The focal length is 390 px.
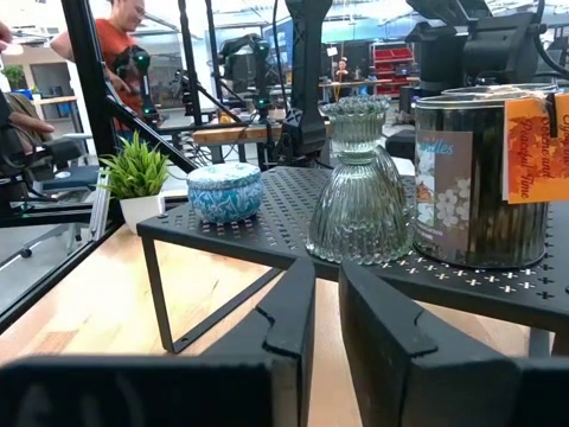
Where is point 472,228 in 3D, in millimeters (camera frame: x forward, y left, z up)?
(204, -102, -8)

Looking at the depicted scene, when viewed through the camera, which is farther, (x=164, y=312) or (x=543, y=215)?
(x=164, y=312)

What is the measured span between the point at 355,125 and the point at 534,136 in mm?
97

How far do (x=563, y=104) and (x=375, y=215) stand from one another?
10.9cm

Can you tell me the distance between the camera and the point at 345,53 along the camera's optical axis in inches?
130.10

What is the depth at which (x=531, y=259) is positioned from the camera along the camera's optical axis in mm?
213

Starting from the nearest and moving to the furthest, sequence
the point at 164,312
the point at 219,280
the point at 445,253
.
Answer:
the point at 445,253 → the point at 164,312 → the point at 219,280

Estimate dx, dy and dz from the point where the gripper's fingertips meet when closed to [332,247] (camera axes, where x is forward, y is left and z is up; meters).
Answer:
(0.131, -0.017, -0.002)

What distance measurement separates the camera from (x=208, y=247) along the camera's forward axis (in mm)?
286

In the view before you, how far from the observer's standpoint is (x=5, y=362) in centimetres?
38.6

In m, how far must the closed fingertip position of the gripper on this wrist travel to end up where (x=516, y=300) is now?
0.125

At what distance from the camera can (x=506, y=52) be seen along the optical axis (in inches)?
16.58

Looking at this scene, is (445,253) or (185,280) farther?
(185,280)

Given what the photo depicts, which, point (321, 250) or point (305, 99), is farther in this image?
point (305, 99)

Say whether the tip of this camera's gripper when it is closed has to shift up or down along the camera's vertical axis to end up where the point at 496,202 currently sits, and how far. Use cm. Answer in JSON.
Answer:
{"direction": "up", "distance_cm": 2.5}

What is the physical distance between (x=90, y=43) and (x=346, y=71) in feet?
9.714

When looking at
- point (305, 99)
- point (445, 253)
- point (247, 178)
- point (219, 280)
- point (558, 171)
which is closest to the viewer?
point (558, 171)

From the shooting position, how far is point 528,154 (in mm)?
179

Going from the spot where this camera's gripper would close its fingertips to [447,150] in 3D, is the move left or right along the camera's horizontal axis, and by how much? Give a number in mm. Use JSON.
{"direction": "right", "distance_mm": 72}

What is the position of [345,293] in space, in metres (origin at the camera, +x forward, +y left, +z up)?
(0.098, -0.016, -0.020)

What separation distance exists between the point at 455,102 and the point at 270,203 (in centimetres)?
18.8

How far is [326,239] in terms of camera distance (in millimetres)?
243

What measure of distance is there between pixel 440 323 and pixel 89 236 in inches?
28.79

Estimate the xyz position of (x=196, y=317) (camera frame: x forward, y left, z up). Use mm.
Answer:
(431, 98, -116)

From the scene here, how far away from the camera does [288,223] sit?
0.296 m

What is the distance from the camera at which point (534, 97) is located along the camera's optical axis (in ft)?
0.576

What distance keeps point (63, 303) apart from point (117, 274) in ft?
0.259
